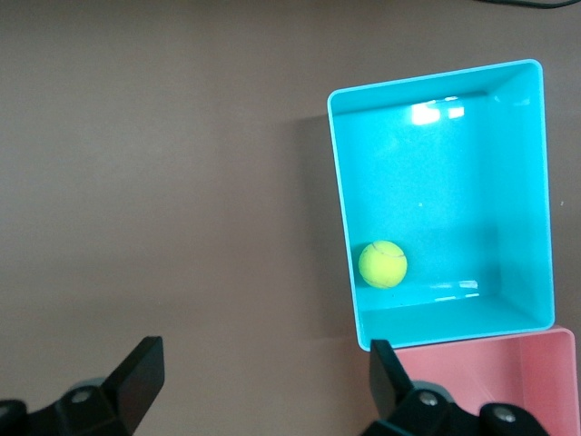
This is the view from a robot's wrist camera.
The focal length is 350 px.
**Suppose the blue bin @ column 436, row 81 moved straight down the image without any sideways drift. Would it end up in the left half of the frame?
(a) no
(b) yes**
(a) no

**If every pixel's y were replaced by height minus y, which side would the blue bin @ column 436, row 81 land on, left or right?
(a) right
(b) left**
(a) right

